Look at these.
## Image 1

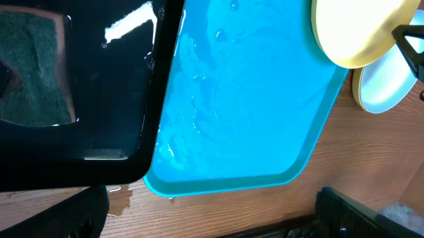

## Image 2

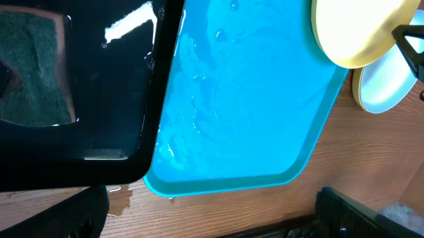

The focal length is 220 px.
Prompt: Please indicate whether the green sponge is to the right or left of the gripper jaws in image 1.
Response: Left

